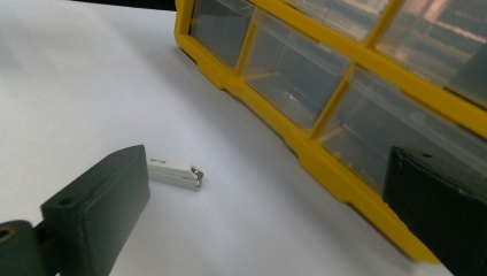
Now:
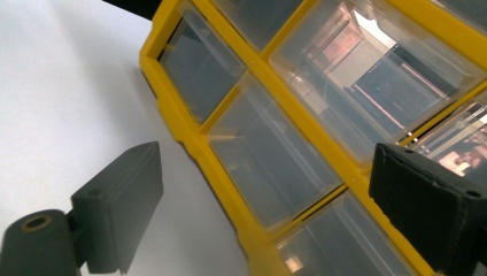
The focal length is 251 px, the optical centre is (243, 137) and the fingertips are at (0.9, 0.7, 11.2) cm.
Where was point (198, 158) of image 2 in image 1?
[240, 95]
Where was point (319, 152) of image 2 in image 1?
[328, 46]
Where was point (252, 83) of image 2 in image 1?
[263, 16]
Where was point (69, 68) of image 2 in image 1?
[129, 57]
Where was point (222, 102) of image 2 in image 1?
[245, 43]
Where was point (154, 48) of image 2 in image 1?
[183, 25]
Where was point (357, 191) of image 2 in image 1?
[364, 62]
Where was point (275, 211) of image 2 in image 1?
[308, 113]
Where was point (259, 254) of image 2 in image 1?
[305, 149]
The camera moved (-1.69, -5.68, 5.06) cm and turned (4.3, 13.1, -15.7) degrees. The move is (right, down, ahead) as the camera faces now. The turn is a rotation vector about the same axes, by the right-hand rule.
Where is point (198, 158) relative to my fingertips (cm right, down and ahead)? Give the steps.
In image 1: (240, 95)
Lens distortion: small
Corrected for the turn = (240, 95) rotated by (-4.3, -13.1, 15.7) degrees = (192, 106)
Disparity in y = 106 − 158 = -52 px
Pixels from centre = 106 − 137 = -31 px
Depth = (focal length × move down − pixels from centre × move ahead) ÷ disparity = (251 × (-5.68) − (-31) × 5.06) ÷ (-52) = (-1425.68 − (-156.86)) ÷ (-52) = -1268.82 ÷ (-52) = 24.4 cm
Right of the camera = (x − centre x) × depth ÷ focal length = (198 − 243) × 24.4 ÷ 251 = -4.4 cm
Down from the camera = (y − centre y) × depth ÷ focal length = (158 − 137) × 24.4 ÷ 251 = 2.0 cm
Offset = (right, down, depth) − fingertips = (-4.4, 2.0, 24.4) − (0.9, 0.7, 11.2) = (-5.3, 1.3, 13.2) cm
Between the fingers? no
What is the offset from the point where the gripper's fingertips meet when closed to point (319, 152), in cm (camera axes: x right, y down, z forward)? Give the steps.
In image 1: (328, 46)
Lens distortion: small
Corrected for the turn = (328, 46) rotated by (-4.3, -13.1, 15.7) degrees = (284, 88)
Disparity in y = 88 − 152 = -64 px
Pixels from centre = 88 − 137 = -49 px
Depth = (focal length × move down − pixels from centre × move ahead) ÷ disparity = (251 × (-5.68) − (-49) × 5.06) ÷ (-64) = (-1425.68 − (-247.94)) ÷ (-64) = -1177.74 ÷ (-64) = 18.4 cm
Right of the camera = (x − centre x) × depth ÷ focal length = (319 − 243) × 18.4 ÷ 251 = 5.6 cm
Down from the camera = (y − centre y) × depth ÷ focal length = (152 − 137) × 18.4 ÷ 251 = 1.1 cm
Offset = (right, down, depth) − fingertips = (5.6, 1.1, 18.4) − (0.9, 0.7, 11.2) = (4.7, 0.4, 7.2) cm
Between the fingers? no
